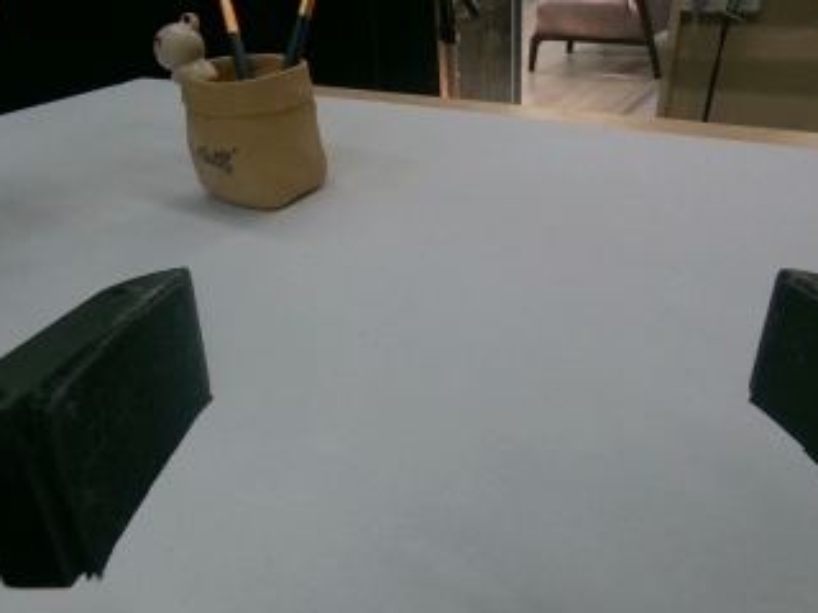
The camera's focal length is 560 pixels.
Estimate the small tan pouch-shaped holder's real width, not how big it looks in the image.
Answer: 2.9in.
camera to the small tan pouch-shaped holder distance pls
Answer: 12.1in.
